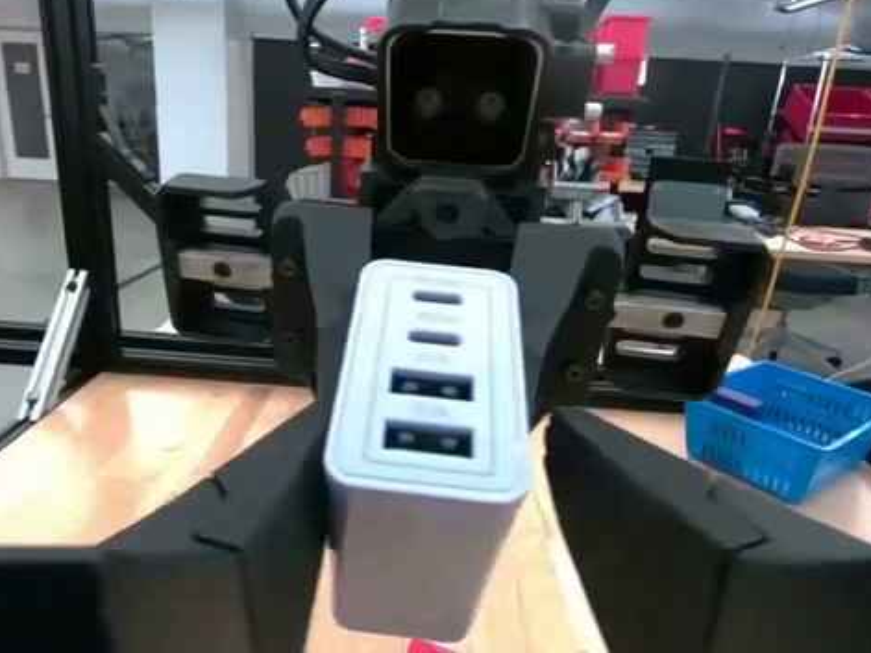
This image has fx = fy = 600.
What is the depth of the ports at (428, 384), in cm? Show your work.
True span ≈ 1.3 cm
Endpoints: (391, 380), (470, 389)
Span in pixels = √((470 − 391)² + (389 − 380)²) = 80 px
Depth = focal length × true span / span in pixels = 600 × 1.3 / 80 = 9.8 cm
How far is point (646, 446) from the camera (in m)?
0.083
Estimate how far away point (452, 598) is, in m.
0.099
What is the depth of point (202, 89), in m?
4.454
